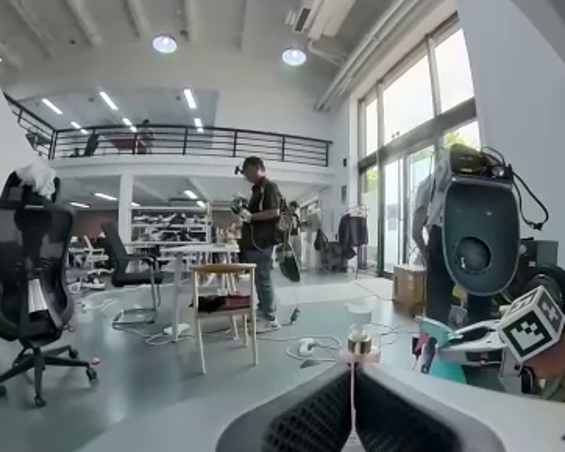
Prompt: Given pixel column 376, row 36 and the held spray bottle @ column 434, row 340, return the one closer to the camera.
Response: the held spray bottle @ column 434, row 340

Prompt: distance camera pixel column 302, row 332
Response: 2.07 m

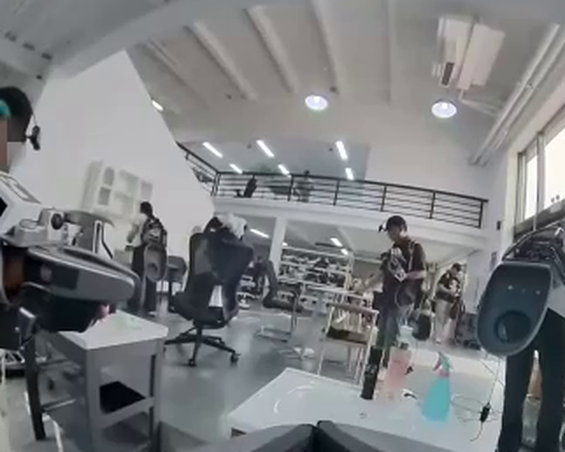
Prompt: Given pixel column 274, row 342 and the spray bottle @ column 434, row 391, return the one closer to the camera.
Response: the spray bottle @ column 434, row 391

Prompt: distance camera pixel column 429, row 125
Response: 7.13 m

